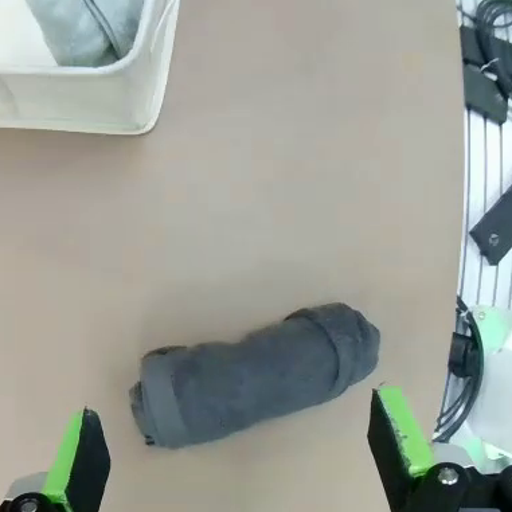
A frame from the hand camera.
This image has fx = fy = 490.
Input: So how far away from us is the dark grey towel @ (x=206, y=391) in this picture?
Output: 14.3 inches
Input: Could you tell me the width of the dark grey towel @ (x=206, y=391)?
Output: 2.6 inches
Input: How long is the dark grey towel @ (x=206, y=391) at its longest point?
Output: 8.3 inches
